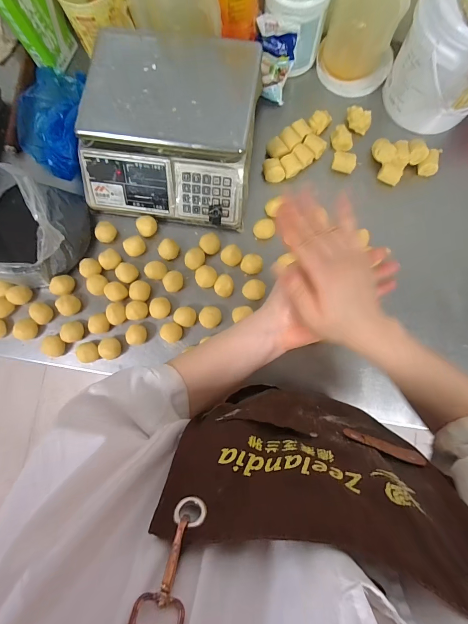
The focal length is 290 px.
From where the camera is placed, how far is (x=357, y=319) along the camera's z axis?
0.929 feet

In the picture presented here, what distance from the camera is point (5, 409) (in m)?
1.37

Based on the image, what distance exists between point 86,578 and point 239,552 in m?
0.09

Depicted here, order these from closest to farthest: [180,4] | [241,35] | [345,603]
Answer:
1. [345,603]
2. [180,4]
3. [241,35]

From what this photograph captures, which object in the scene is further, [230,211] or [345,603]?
[230,211]

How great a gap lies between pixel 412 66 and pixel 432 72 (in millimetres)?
50

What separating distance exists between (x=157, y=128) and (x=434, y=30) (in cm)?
48.5

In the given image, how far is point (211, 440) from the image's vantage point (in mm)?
248

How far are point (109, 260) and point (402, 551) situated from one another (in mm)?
617

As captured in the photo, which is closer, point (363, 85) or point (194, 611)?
point (194, 611)

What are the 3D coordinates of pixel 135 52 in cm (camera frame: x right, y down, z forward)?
(-18.5, -48.5, 53.6)

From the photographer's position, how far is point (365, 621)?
0.13 m

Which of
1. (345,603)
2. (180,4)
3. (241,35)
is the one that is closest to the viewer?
(345,603)

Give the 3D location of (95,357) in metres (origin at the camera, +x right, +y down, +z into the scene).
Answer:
(-0.276, 0.090, 0.572)

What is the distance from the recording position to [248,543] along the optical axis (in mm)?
179

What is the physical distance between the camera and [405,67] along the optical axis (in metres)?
0.55

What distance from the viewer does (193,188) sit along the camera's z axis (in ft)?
1.85

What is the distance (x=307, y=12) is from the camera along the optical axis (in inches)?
20.96

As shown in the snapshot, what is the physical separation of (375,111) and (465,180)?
247 mm

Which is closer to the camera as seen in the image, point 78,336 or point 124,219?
point 78,336

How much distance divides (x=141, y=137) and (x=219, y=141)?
146mm

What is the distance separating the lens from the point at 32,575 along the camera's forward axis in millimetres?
151

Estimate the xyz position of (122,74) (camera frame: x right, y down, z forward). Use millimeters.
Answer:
(-209, -444, 536)
